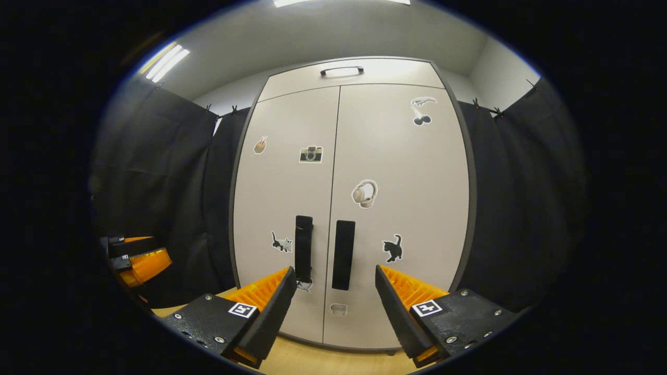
How far does the camera sit from the point at (196, 150) (metres)? Leave out the unit. Answer: 0.822
Give me the depth of the point at (415, 113). Give it in metres. Leave out the unit. Answer: 0.274
What's the z-distance of the point at (393, 128) from the camera (metres)? Leave out the unit. Answer: 0.284
What's the distance to the point at (324, 273) from the camera position (metres)? Leave out the unit. Answer: 0.289
Give me the depth of the point at (415, 255). Give it in metres. Leave out the unit. Answer: 0.244
Estimate the distance from the camera to the point at (359, 314). Give it in metres. Leave out the unit. Answer: 0.254
